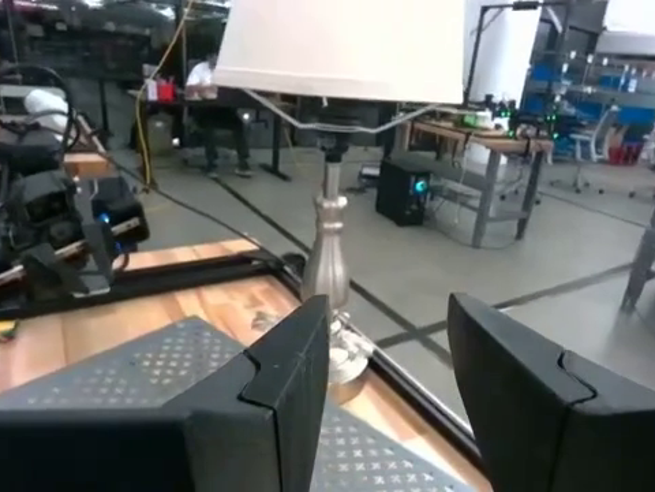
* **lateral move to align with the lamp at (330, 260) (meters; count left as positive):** 0.041
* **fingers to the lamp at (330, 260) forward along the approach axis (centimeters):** 39.0
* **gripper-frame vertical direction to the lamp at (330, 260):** down
